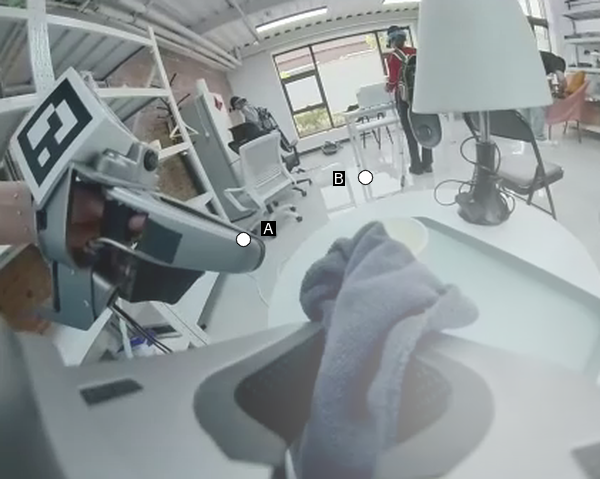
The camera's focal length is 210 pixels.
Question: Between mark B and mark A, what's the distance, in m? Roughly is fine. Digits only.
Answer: 2.5

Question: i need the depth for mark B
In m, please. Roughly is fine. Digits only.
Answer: 2.4

